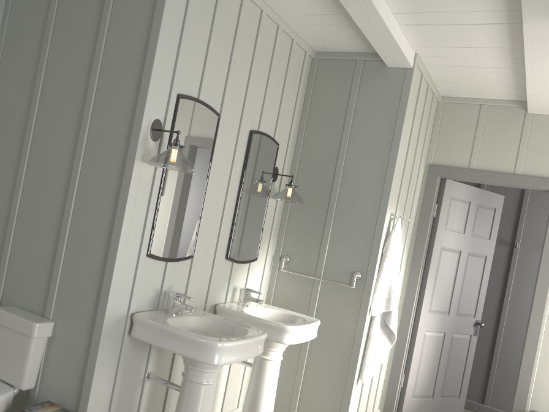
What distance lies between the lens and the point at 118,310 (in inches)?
101

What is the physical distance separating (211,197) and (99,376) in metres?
1.17

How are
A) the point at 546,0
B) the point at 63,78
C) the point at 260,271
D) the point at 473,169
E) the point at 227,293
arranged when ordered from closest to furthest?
the point at 546,0, the point at 63,78, the point at 227,293, the point at 260,271, the point at 473,169

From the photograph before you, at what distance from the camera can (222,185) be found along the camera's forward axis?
10.7ft

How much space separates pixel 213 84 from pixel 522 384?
322cm

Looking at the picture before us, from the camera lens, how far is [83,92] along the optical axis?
8.84 ft

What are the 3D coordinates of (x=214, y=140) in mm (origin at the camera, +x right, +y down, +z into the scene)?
(-339, -374, 3057)

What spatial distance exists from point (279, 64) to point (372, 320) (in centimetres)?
188

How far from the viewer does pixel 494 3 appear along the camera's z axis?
2.89 m

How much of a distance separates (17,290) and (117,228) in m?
0.76

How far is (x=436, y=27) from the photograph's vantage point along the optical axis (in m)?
3.29

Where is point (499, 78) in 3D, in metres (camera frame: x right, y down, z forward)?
(1.60, -0.91, 4.03)

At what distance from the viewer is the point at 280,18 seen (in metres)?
3.54

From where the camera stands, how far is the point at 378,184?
3.82 m

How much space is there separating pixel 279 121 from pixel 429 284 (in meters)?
1.99

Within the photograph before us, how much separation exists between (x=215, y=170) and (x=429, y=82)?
200cm

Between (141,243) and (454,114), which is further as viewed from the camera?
(454,114)

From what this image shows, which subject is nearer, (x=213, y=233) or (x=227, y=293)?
(x=213, y=233)

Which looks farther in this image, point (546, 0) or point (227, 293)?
point (227, 293)

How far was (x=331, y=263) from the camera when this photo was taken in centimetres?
390

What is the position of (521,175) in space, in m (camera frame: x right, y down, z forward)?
(1.91, -0.24, 4.41)

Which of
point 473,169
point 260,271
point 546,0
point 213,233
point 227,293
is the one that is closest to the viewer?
point 546,0

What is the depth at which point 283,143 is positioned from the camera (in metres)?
3.91
